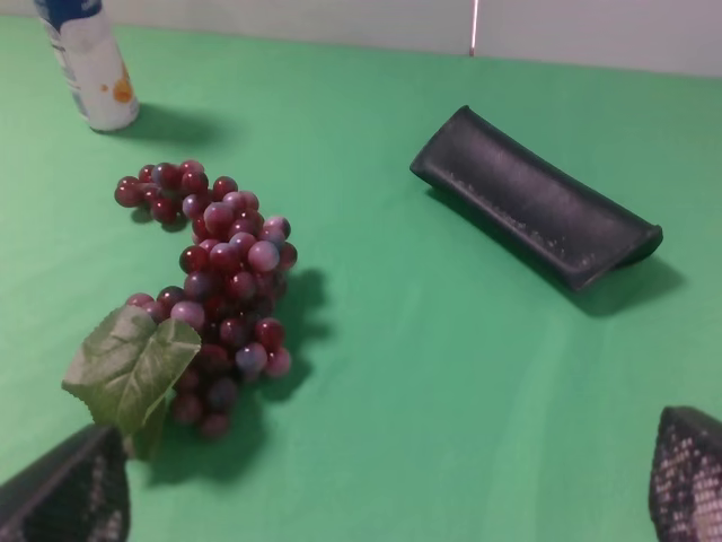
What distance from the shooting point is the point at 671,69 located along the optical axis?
0.599 m

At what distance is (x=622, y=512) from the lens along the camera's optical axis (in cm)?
35.0

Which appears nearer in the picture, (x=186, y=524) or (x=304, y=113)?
(x=186, y=524)

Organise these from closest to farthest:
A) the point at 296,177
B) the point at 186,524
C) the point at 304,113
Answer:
the point at 186,524, the point at 296,177, the point at 304,113

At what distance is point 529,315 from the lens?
437 mm

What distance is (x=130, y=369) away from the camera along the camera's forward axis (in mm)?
355

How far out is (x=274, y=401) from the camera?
40.2 centimetres

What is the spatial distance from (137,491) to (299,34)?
0.464 metres

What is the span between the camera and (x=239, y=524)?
35.4cm

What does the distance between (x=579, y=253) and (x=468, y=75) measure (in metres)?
0.258

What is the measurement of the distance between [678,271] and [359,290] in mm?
212

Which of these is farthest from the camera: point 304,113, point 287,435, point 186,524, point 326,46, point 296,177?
point 326,46

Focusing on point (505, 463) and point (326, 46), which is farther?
point (326, 46)

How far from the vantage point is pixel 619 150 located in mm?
542

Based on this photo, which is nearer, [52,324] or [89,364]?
[89,364]

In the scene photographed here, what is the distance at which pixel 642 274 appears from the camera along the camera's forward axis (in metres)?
0.455

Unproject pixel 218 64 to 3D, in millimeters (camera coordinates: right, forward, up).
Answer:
(-135, 654, 200)

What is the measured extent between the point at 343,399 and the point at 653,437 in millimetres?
173

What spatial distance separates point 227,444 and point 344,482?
71 mm

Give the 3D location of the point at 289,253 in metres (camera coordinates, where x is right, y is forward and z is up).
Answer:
(-0.045, 0.437, 0.014)

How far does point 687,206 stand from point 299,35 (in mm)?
387

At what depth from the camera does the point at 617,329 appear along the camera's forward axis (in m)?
0.426

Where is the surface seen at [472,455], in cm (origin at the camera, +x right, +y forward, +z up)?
(6.2, 37.4, -9.9)
